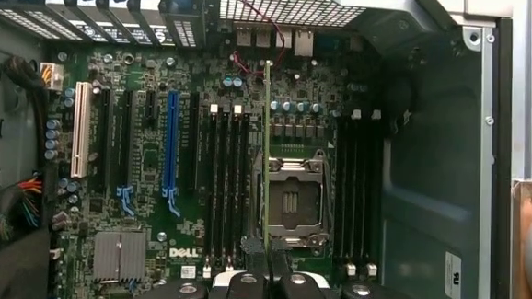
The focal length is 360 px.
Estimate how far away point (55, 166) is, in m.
0.33
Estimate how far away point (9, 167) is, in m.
0.29
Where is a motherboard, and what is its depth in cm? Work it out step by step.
Location: (161, 167)
Opposite edges: (58, 184), (335, 179)
Span in pixels = √((335 − 58)² + (184 − 179)²) = 277 px
True span ≈ 26.0 cm
Distance from the camera = focal length × true span ÷ span in pixels = 360 × 26.0 ÷ 277 = 33.8 cm
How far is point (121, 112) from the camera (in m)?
0.34
